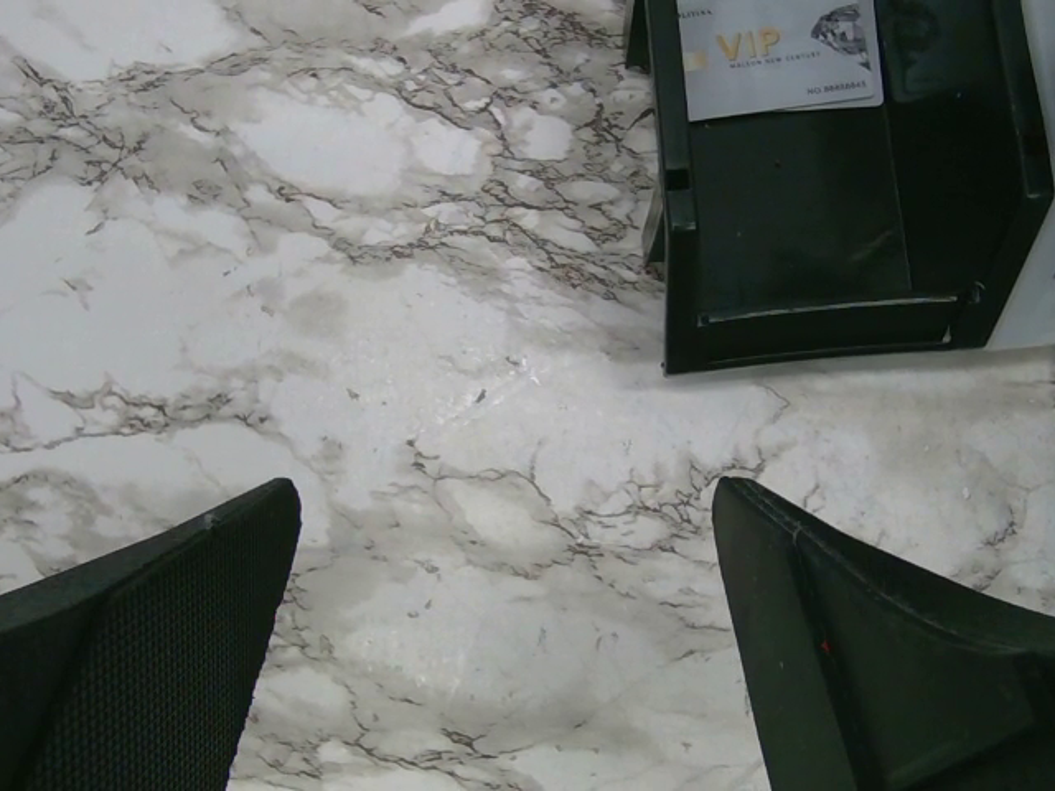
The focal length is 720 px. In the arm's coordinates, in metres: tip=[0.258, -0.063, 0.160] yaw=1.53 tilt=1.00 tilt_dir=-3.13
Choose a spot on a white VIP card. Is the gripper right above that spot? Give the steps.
White VIP card: pixel (778, 53)
Spot straight below the gripper: (544, 493)
Offset right in the picture ~ 0.101 m
Offset up in the picture ~ 0.187 m
Picture right, in the arm's axes = (cos(yaw), sin(yaw)) = (cos(1.53), sin(1.53)) = (0.041, 0.999)
Picture up, in the arm's axes = (-sin(yaw), cos(yaw)) = (-0.999, 0.041)
Move = offset right * picture right + offset up * picture up = 0.101 * (0.041, 0.999) + 0.187 * (-0.999, 0.041) = (-0.183, 0.109) m
Goal = tip + move = (0.258, -0.063) + (-0.183, 0.109) = (0.075, 0.046) m
Length of the move = sqrt((-0.183)**2 + 0.109**2) = 0.213 m
Lined up (within 0.02 m)? 0.213 >= 0.02, so no
